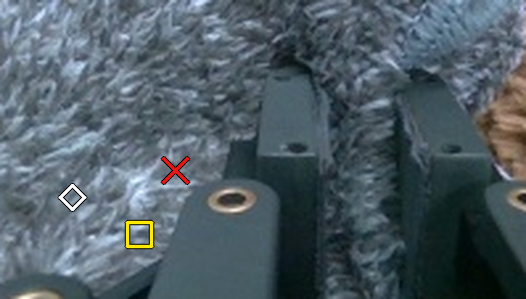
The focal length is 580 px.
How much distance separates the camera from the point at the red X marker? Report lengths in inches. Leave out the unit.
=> 5.0
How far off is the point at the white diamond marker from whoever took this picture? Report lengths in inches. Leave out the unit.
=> 4.9
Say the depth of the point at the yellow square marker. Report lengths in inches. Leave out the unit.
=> 4.5
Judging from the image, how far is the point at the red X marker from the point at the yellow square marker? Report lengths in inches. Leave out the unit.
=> 0.7
